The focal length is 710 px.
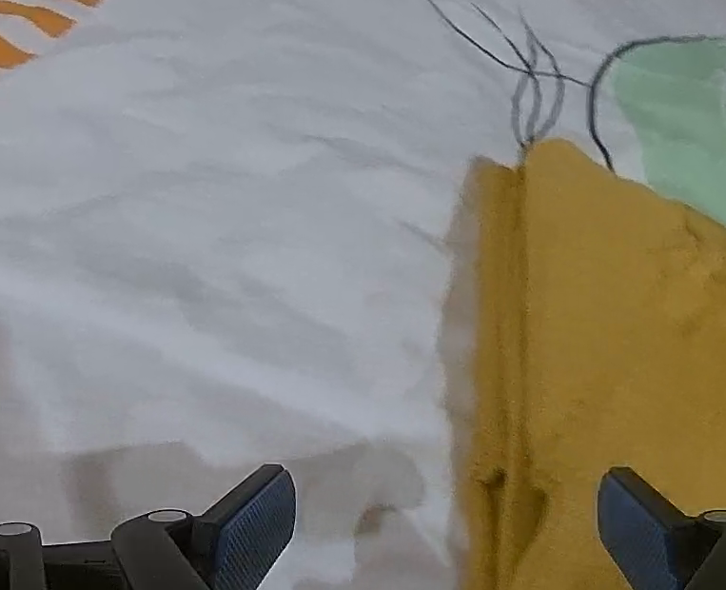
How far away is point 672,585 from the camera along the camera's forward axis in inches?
3.77

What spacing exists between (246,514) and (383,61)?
0.26 meters

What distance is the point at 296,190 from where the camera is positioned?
26.2 cm

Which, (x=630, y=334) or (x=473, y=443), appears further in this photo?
(x=630, y=334)

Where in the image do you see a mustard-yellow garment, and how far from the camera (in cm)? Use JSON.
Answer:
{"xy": [695, 370], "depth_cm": 23.7}

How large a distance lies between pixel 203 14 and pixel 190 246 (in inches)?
5.85

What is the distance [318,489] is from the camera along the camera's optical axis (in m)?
0.19

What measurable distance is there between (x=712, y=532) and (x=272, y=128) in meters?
0.23

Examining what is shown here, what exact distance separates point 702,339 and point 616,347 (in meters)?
0.04

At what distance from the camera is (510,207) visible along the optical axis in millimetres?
276

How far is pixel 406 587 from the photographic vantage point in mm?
179

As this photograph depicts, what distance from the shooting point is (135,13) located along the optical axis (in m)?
0.31

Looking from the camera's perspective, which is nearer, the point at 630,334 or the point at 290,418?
the point at 290,418

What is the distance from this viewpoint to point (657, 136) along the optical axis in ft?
1.14

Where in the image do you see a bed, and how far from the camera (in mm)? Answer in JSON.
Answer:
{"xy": [228, 218], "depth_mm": 246}

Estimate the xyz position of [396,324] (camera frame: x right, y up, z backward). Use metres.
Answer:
(0.011, -0.010, -0.235)

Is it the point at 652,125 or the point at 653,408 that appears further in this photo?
the point at 652,125

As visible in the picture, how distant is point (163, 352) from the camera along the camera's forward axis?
0.680 feet

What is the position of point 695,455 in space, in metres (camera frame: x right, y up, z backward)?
(0.111, -0.054, -0.215)
